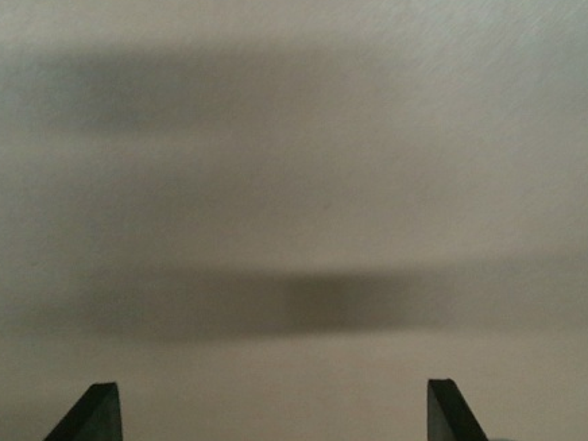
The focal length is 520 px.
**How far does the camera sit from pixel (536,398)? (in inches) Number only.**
9.2

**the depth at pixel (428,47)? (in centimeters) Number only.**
18.8

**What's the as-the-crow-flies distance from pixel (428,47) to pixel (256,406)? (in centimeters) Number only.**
17.2

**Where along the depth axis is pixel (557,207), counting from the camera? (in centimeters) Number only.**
20.4

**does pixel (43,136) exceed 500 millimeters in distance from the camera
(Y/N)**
N.

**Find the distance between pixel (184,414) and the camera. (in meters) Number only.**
0.246

